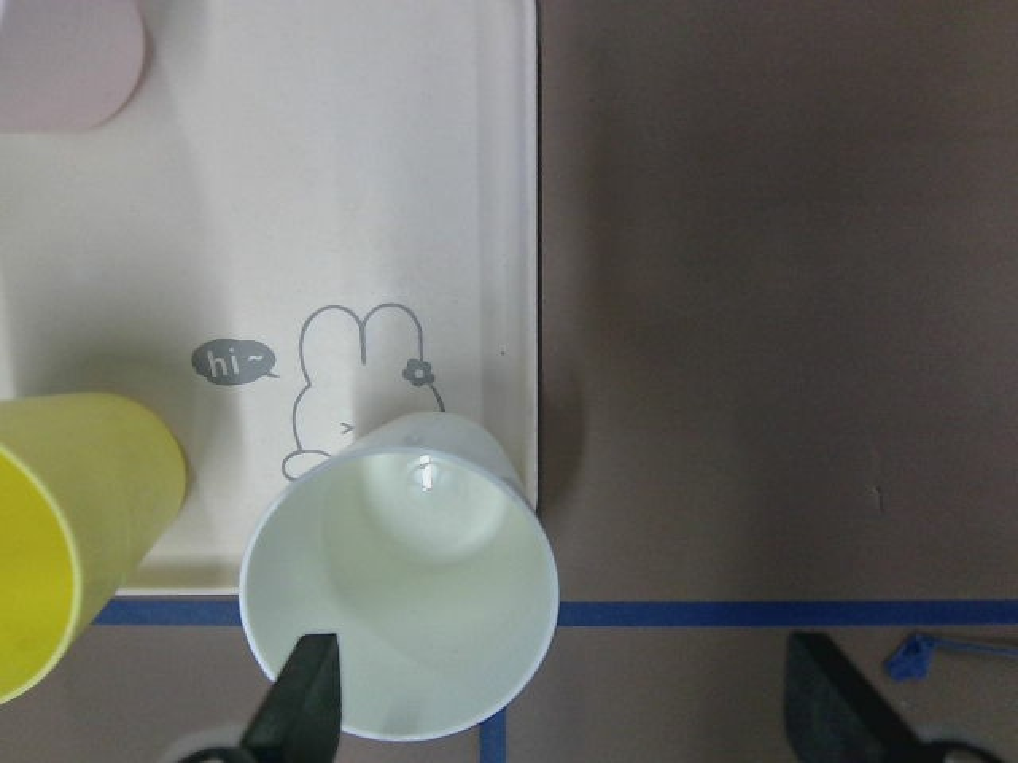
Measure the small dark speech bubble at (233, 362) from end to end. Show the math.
Real size ≈ 2.8 cm
Opposite edges: (193, 362), (274, 362)
Size in the image = 274 - 193 = 81 px
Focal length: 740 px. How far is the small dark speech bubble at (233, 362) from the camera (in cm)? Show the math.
Distance from the camera = focal length × real size / size in the image = 740 × 2.8 / 81 = 25.6 cm
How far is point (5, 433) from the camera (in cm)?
17.9
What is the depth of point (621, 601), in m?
0.271
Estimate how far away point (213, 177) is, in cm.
24.1
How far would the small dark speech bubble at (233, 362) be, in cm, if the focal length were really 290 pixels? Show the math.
Distance from the camera = focal length × real size / size in the image = 290 × 2.8 / 81 = 10.0 cm
